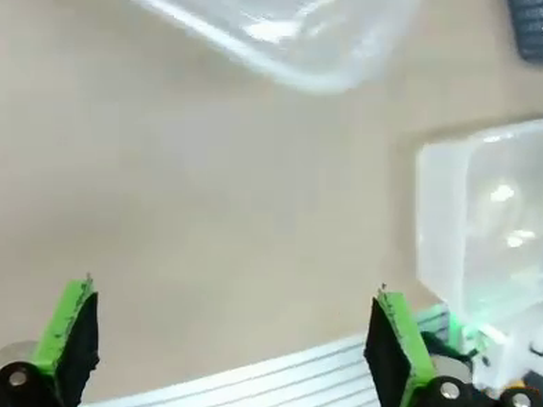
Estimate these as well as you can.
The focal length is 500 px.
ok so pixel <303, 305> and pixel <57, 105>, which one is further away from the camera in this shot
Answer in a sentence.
Of pixel <303, 305> and pixel <57, 105>, the more distant from the viewpoint is pixel <303, 305>.
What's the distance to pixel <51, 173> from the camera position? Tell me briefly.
Pixel <51, 173> appears at a camera distance of 16.3 inches.
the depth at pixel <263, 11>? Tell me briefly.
Pixel <263, 11> appears at a camera distance of 18.1 inches.
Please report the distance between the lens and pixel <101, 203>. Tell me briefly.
Pixel <101, 203> is at a depth of 17.2 inches.
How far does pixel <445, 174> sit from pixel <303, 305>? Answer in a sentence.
The real-world distance between pixel <303, 305> and pixel <445, 174> is approximately 8.0 inches.
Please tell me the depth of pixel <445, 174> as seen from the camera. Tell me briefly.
The camera depth at pixel <445, 174> is 19.5 inches.
